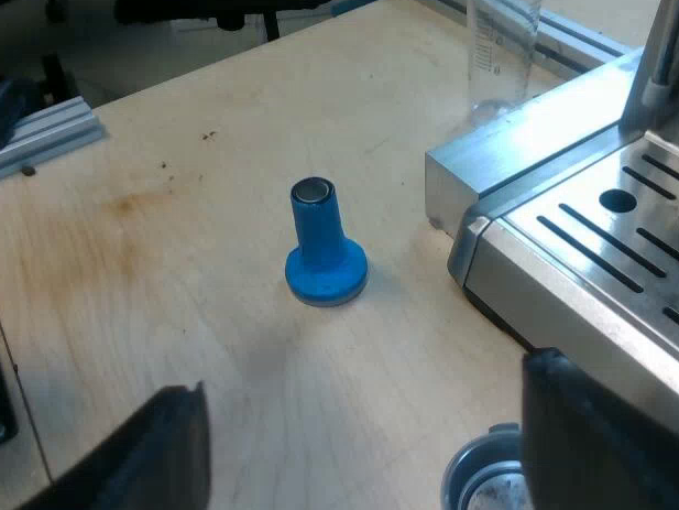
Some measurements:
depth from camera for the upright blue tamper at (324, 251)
0.386 meters or so.
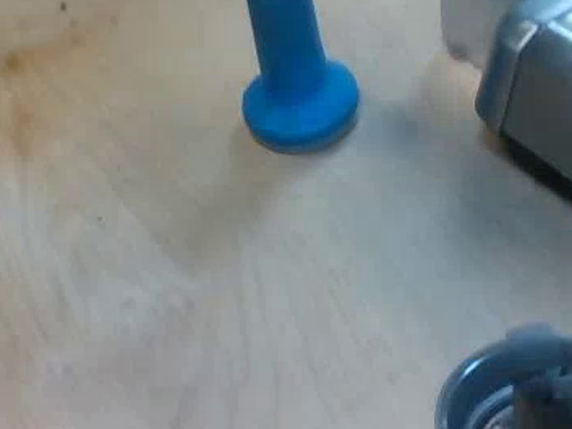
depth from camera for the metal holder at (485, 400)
0.300 meters or so.
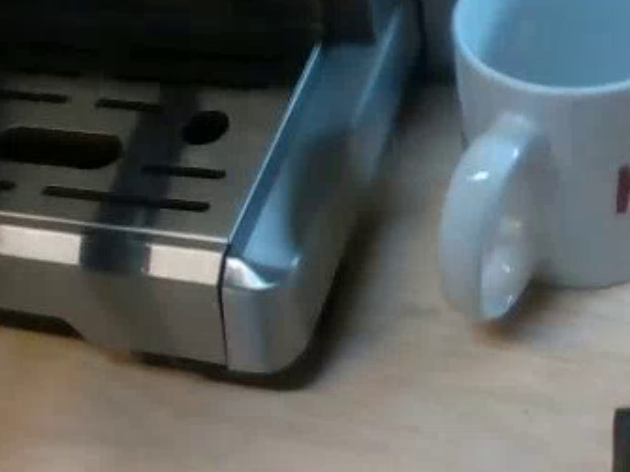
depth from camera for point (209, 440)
0.400 meters or so.
